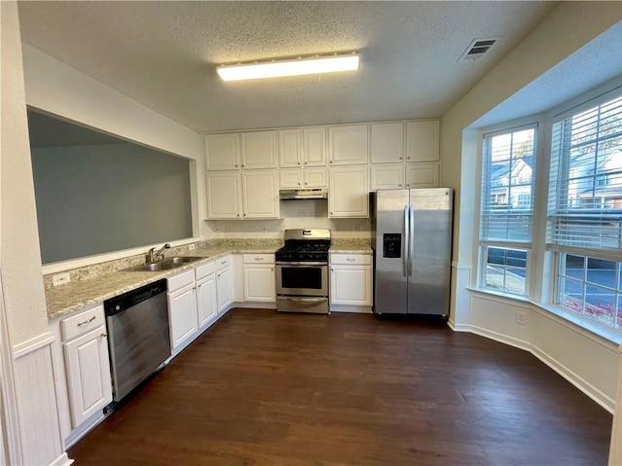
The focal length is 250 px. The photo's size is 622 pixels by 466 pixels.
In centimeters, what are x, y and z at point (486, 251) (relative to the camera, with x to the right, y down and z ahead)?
(198, 21, 286)

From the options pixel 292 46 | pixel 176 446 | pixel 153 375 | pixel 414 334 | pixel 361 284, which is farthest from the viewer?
pixel 361 284

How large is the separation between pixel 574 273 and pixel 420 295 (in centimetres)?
141

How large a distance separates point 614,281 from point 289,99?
3.16 meters

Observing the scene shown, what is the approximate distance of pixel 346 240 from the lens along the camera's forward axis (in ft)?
13.0

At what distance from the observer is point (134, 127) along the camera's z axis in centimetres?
267

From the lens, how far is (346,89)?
8.19 ft

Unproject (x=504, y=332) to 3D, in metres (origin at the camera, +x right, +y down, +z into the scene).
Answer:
(2.05, 1.05, 2.67)

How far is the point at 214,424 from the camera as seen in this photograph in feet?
5.63

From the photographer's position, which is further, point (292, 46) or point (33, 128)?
point (33, 128)

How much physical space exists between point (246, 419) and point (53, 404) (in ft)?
3.58

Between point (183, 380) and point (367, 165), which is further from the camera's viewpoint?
point (367, 165)

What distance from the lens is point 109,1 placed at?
4.70ft

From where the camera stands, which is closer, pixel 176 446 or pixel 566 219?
pixel 176 446

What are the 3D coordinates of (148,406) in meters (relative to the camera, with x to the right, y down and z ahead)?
(-1.21, 1.29, 1.89)

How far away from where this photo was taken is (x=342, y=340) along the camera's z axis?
9.14 feet

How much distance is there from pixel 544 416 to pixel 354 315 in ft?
6.53

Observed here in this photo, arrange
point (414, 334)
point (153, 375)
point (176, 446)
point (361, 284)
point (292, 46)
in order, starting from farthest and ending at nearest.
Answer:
point (361, 284) → point (414, 334) → point (153, 375) → point (292, 46) → point (176, 446)

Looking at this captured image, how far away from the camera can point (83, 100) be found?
2135 mm

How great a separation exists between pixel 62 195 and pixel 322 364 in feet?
16.6

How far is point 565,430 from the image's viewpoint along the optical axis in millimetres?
1615

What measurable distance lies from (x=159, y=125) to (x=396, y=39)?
271 cm

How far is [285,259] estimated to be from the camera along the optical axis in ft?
11.4
